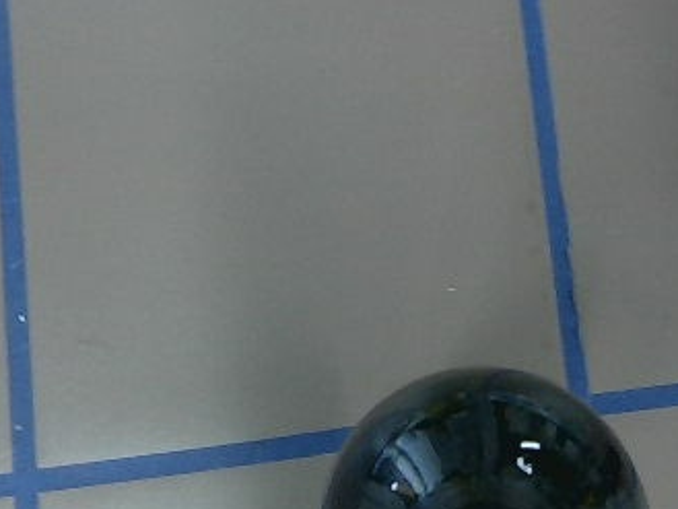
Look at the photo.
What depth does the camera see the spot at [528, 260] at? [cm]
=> 42.9 centimeters
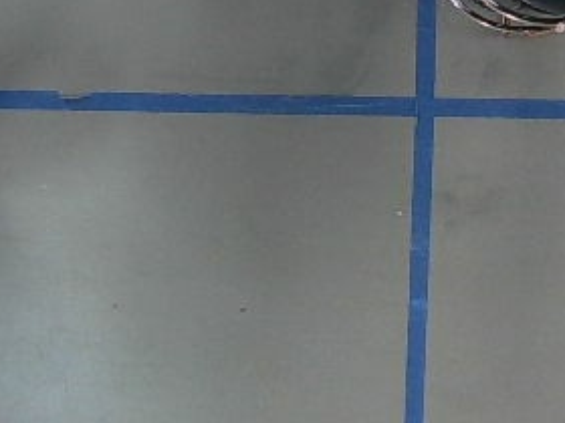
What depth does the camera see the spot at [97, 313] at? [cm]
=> 50.8 centimeters
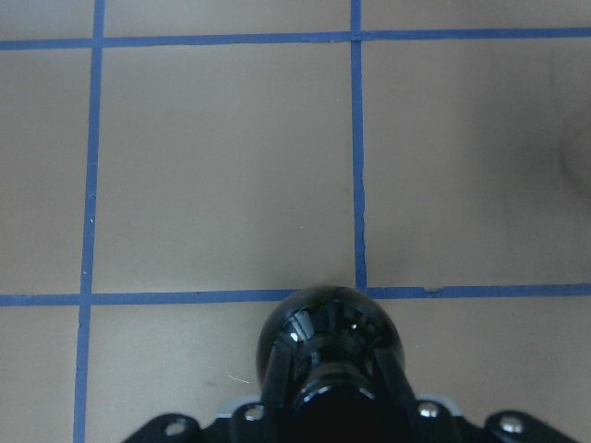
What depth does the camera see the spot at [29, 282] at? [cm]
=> 37.8 centimeters
